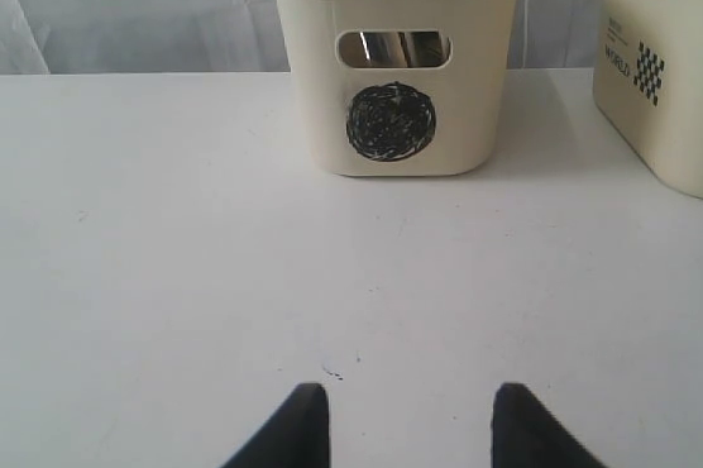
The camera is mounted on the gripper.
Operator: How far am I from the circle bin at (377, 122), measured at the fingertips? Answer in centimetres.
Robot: About 36.7 cm.
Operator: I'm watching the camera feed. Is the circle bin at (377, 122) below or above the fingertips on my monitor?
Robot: Above.
